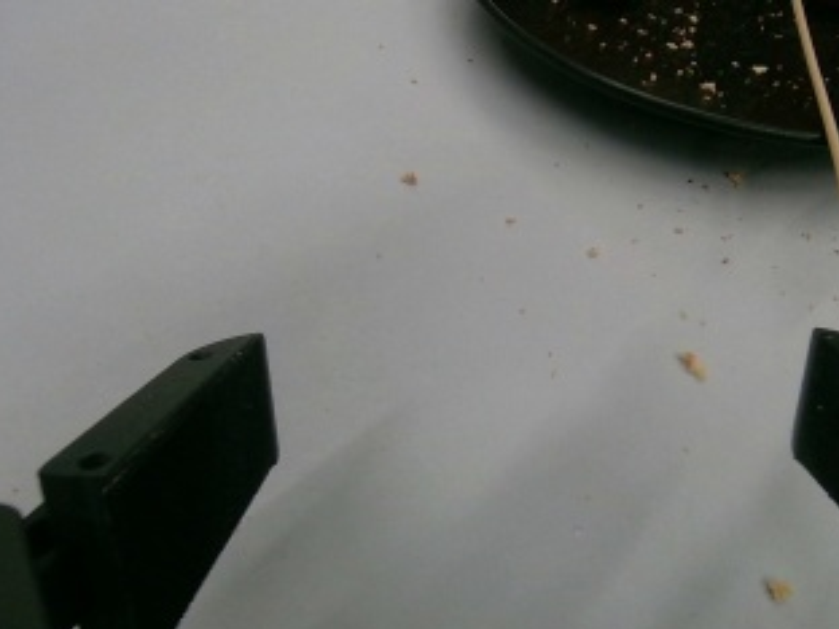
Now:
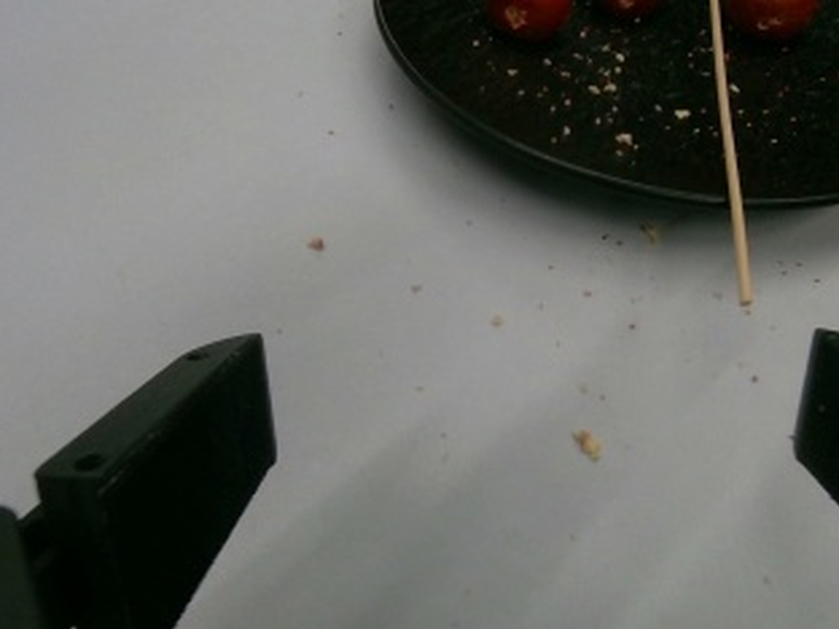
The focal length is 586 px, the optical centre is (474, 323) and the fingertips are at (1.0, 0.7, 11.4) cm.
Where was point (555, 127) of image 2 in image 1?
[640, 74]
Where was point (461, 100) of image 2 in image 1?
[551, 44]
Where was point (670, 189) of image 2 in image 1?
[766, 125]
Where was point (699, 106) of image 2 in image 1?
[776, 63]
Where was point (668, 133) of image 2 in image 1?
[748, 85]
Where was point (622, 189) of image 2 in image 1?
[717, 125]
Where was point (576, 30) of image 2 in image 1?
out of view
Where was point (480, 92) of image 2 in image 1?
[564, 41]
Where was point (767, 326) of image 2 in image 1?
out of view
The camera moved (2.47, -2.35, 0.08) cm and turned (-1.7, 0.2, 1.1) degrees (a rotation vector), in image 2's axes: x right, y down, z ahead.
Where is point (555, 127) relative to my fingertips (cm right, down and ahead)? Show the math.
Match in image 1: (640, 74)
Lens distortion: small
Without the rotation = (640, 74) rotated by (1.7, -0.2, -1.1) degrees = (635, 50)
Disparity in x = 635 - 555 = 80 px
Pixels from centre = 635 - 474 = 161 px
Depth = (focal length * move right - pixels from centre * move ahead) / disparity = (586 * 2.47 - 161 * 0.08) / 80 = (1447.42 - 12.88) / 80 = 1434.54 / 80 = 17.9 cm
Right of the camera = (x - centre x) * depth / focal length = (555 - 474) * 17.9 / 586 = 2.5 cm
Down from the camera = (y - centre y) * depth / focal length = (127 - 323) * 17.9 / 586 = -6.0 cm
Offset = (right, down, depth) - fingertips = (2.5, -6.0, 17.9) - (1.0, 0.7, 11.4) = (1.5, -6.7, 6.5) cm
Would closing now pinch that exact spot? no
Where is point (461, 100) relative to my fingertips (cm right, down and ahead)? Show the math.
Match in image 1: (551, 44)
Lens distortion: small
Without the rotation = (551, 44) rotated by (1.7, -0.2, -1.1) degrees = (544, 21)
Disparity in x = 544 - 461 = 83 px
Pixels from centre = 544 - 474 = 70 px
Depth = (focal length * move right - pixels from centre * move ahead) / disparity = (586 * 2.47 - 70 * 0.08) / 83 = (1447.42 - 5.6) / 83 = 1441.82 / 83 = 17.4 cm
Right of the camera = (x - centre x) * depth / focal length = (461 - 474) * 17.4 / 586 = -0.4 cm
Down from the camera = (y - centre y) * depth / focal length = (100 - 323) * 17.4 / 586 = -6.6 cm
Offset = (right, down, depth) - fingertips = (-0.4, -6.6, 17.4) - (1.0, 0.7, 11.4) = (-1.4, -7.3, 6.0) cm
Would closing now pinch that exact spot? no
